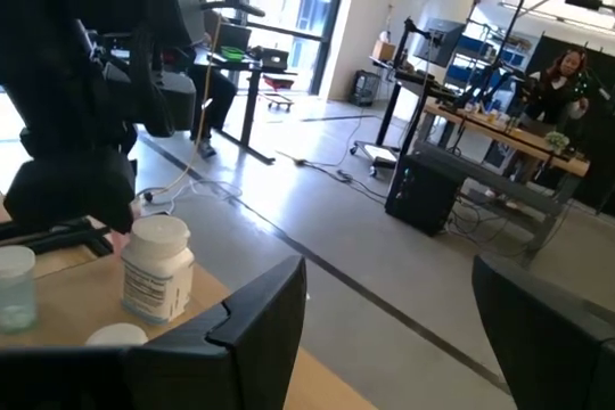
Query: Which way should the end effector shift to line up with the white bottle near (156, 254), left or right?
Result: Pretty sure it's left.
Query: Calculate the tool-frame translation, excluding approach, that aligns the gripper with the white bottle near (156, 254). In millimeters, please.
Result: Go 167 millimeters to the left and 79 millimeters down.
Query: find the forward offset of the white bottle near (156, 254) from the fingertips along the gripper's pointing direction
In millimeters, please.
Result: Roughly 153 millimeters.
